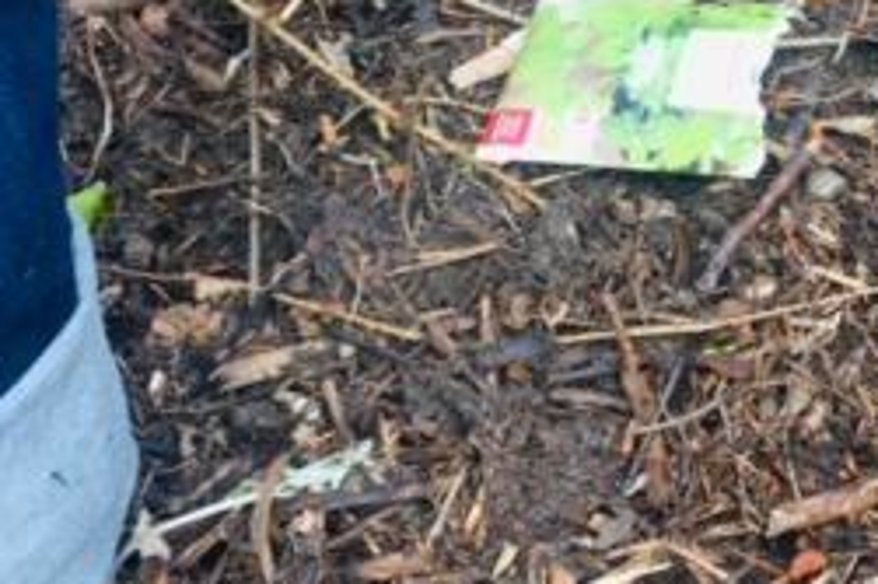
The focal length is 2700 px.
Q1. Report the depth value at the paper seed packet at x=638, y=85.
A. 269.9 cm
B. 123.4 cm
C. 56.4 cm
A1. B. 123.4 cm

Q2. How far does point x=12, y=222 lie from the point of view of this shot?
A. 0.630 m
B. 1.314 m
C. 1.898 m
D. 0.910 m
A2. D. 0.910 m

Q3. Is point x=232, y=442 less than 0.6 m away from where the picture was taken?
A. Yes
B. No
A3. B. No

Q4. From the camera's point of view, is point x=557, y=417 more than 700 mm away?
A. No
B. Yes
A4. B. Yes

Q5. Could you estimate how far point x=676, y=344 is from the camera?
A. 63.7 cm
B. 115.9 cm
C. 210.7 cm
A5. B. 115.9 cm

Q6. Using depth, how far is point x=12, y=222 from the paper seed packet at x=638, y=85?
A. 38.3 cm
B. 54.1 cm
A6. A. 38.3 cm

